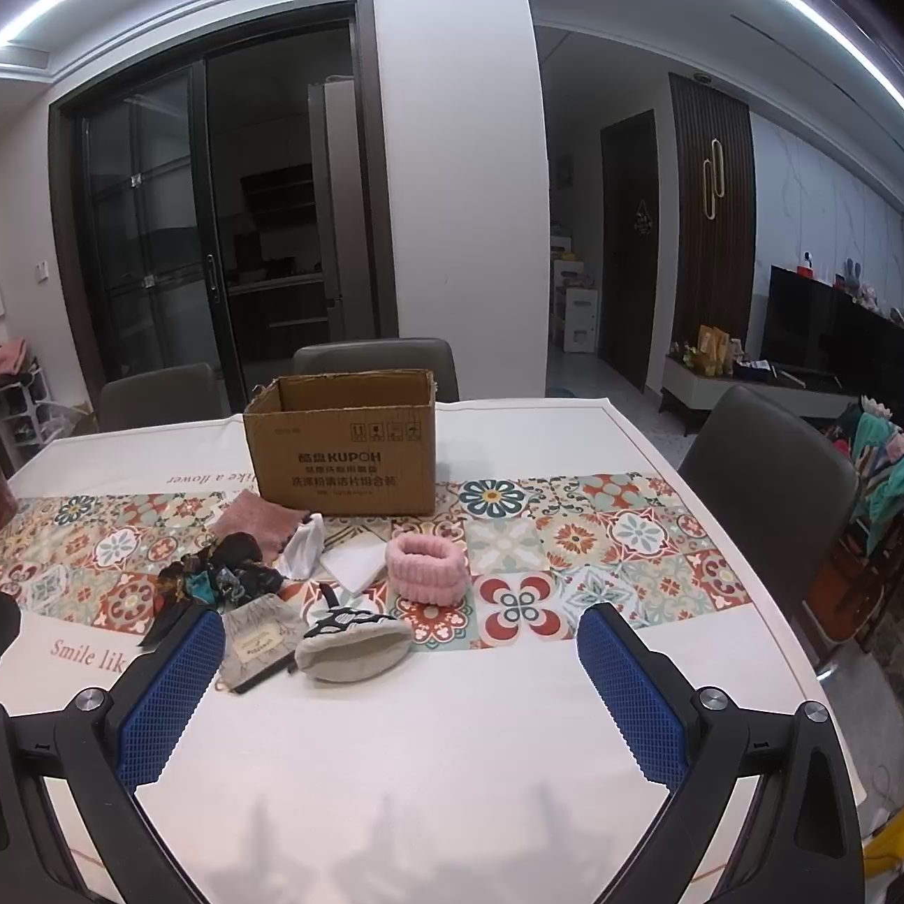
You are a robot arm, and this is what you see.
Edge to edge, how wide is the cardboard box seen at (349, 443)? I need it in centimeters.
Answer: In reality, the cardboard box seen at (349, 443) is 23 centimeters wide.
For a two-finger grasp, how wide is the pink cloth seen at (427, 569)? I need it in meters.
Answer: The pink cloth seen at (427, 569) is approximately 0.08 meters in width.
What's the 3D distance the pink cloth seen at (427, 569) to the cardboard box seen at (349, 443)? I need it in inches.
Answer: Straight-line distance, the pink cloth seen at (427, 569) to the cardboard box seen at (349, 443): 7 inches.
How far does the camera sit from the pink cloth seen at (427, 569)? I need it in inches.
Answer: The pink cloth seen at (427, 569) has a depth from the camera of 16 inches.
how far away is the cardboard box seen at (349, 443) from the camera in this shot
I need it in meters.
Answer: Seen from the camera, the cardboard box seen at (349, 443) lies at a depth of 0.50 meters.
